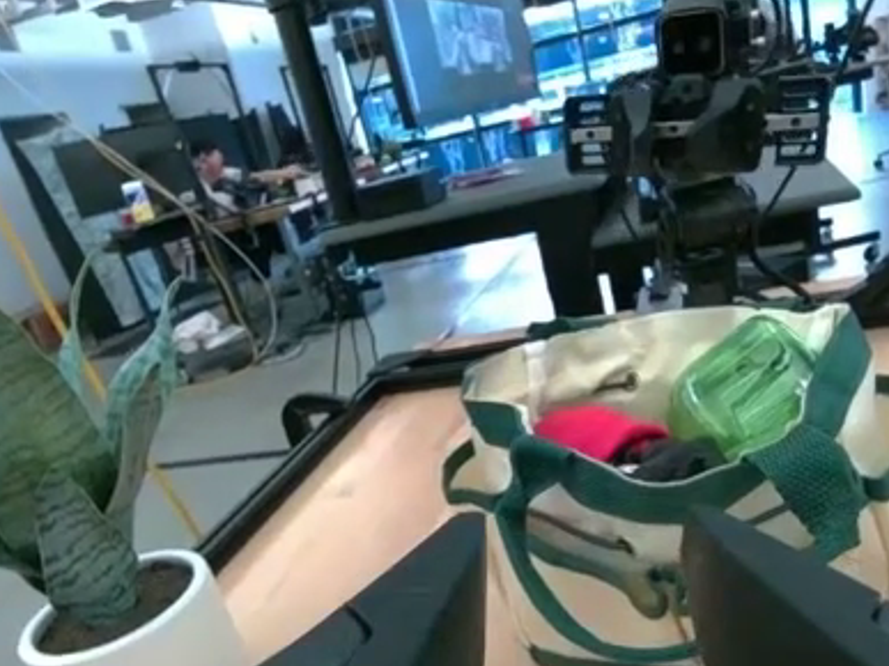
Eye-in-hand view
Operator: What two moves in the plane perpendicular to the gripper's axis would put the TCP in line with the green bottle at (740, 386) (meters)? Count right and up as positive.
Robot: [0.087, -0.045]
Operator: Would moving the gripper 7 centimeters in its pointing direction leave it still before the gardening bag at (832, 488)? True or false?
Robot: true
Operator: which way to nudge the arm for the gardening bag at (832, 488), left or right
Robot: right
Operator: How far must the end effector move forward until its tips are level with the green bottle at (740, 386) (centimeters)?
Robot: 20.3
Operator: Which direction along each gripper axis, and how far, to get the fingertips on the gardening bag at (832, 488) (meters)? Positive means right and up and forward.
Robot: [0.092, -0.050, 0.117]
